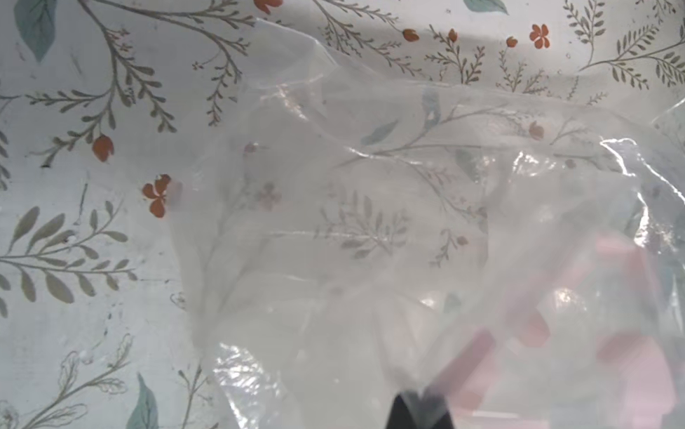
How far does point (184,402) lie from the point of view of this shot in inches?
9.0 inches.
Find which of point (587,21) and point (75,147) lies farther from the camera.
Point (587,21).
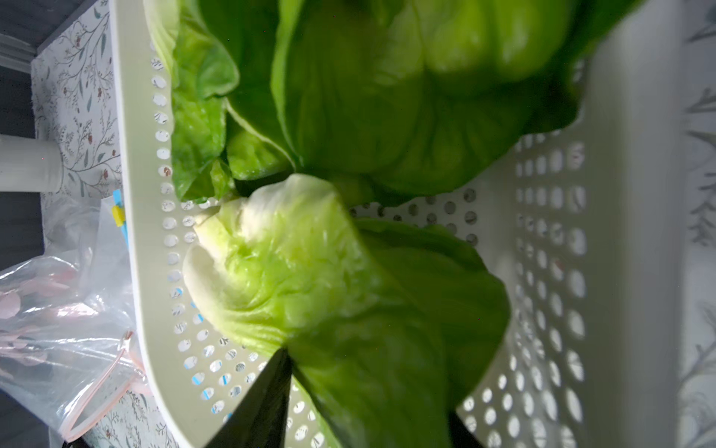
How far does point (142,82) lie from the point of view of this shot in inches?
6.7 inches.
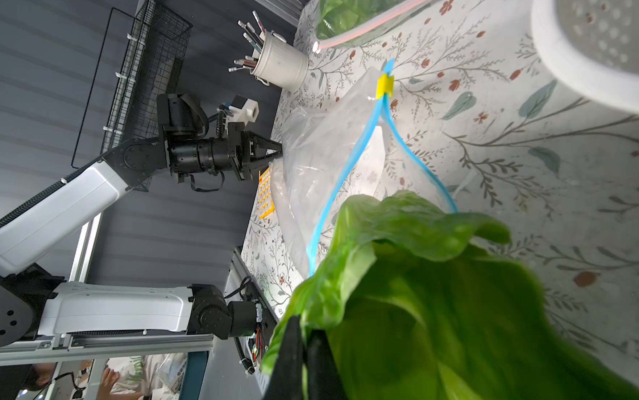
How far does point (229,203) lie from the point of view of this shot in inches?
29.6 inches.
